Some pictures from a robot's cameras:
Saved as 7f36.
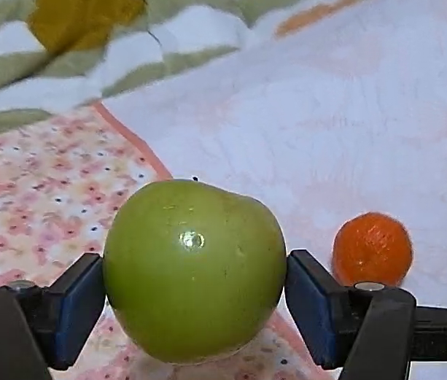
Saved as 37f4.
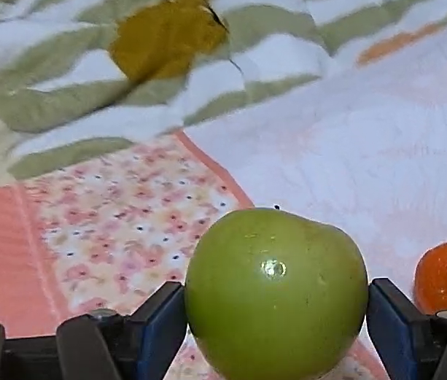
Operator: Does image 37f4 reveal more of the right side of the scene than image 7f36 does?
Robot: no
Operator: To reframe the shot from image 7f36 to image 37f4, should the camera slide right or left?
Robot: left
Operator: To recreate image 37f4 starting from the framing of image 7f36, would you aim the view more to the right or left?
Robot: left
